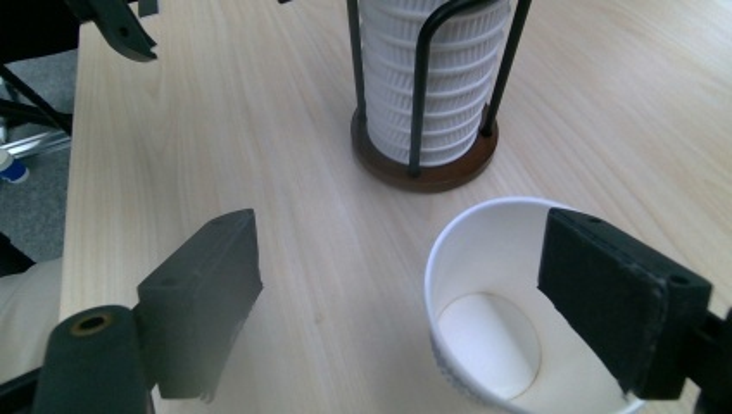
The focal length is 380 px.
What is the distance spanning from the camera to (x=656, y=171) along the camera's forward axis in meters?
0.257

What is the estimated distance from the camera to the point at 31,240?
1.043m

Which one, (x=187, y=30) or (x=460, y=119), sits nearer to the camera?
(x=460, y=119)

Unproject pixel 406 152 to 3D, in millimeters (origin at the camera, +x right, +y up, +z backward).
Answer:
(27, 35, -249)

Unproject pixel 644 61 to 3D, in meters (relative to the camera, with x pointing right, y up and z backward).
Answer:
(0.236, 0.122, -0.314)

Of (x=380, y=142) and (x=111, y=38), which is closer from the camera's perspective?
(x=111, y=38)

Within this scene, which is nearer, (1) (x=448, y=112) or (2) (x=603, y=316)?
(2) (x=603, y=316)

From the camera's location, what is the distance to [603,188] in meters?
0.253

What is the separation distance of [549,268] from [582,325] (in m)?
0.015

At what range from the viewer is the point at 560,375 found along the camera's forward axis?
18.7 cm

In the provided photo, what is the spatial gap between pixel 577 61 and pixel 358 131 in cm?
20.4

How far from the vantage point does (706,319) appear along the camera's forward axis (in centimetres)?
6.4

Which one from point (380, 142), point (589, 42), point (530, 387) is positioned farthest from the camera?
point (589, 42)

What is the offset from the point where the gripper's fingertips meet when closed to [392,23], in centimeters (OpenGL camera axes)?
(0.4, 9.3, -6.4)

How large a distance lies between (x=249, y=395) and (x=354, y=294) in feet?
0.257

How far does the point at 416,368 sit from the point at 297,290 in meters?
0.082

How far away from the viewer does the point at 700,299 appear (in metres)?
0.063

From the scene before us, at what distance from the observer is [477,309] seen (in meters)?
0.216

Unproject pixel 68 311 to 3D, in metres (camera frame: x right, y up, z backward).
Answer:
(-0.183, -0.065, -0.230)

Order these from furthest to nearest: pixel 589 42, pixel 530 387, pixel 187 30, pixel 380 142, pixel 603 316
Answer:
pixel 187 30 > pixel 589 42 > pixel 380 142 > pixel 530 387 > pixel 603 316

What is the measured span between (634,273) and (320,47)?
1.109ft

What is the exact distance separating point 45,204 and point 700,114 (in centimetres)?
145.6

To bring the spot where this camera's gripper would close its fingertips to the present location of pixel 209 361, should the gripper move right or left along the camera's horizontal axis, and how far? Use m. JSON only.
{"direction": "left", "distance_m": 0.038}

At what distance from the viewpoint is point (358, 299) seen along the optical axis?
22.3cm

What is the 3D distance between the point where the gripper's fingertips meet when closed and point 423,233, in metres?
0.135

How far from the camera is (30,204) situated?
1.106 metres

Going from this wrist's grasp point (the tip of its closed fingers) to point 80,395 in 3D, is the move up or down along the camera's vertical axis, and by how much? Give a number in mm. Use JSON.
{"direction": "down", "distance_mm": 18}
